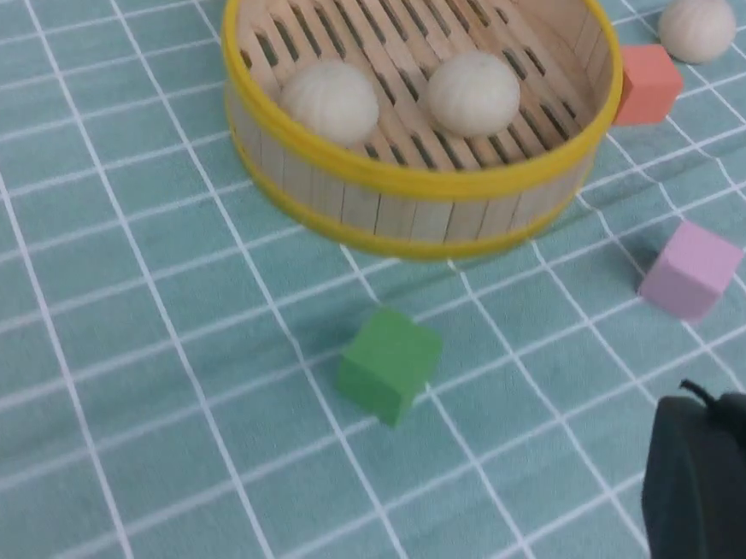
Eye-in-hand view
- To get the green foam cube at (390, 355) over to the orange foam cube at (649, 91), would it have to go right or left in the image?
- right
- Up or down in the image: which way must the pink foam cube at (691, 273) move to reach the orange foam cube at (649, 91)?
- up
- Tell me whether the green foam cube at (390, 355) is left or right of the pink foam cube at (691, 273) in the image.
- left
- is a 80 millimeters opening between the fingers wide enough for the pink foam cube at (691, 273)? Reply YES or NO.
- YES
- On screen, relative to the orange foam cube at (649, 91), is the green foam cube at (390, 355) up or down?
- down
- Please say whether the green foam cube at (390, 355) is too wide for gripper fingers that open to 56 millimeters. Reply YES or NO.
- NO
